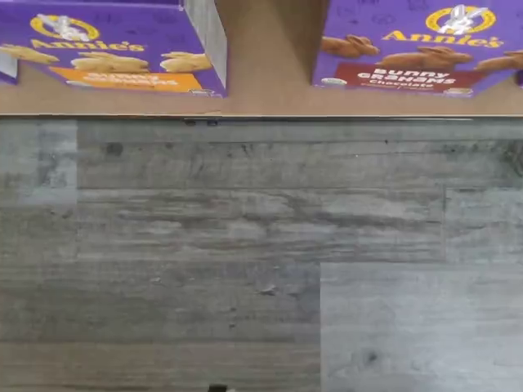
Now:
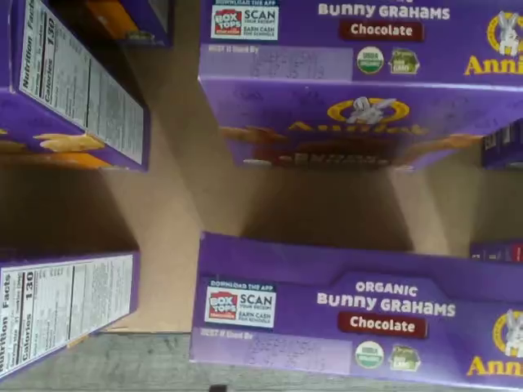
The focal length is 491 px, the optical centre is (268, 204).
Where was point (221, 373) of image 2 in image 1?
[292, 173]
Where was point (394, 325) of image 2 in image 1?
out of view
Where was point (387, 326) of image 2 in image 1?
out of view
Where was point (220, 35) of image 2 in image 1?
out of view
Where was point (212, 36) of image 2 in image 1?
out of view
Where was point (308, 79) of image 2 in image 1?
out of view
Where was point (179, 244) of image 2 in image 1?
[262, 37]
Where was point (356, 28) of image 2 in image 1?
out of view
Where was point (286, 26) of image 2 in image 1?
out of view
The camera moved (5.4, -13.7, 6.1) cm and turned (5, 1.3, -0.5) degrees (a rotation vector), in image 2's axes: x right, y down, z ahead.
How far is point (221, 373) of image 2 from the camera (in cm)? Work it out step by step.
Match in image 1: (292, 173)
Lens distortion: small
Corrected for the turn = (292, 173) rotated by (-5, -1.3, 0.5) degrees = (281, 216)
Disparity in y = 216 − 373 = -157 px
Pixels from centre = 216 − 204 = 12 px
Depth = (focal length × move down − pixels from centre × move ahead) / disparity = (491 × (-13.7) − 12 × 6.1) / (-157) = (-6726.7 − 73.2) / (-157) = -6799.9 / (-157) = 43.3 cm
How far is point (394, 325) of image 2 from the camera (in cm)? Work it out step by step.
Match in image 1: out of view, so can't triangulate
Depth by eye ≈ 17.4 cm
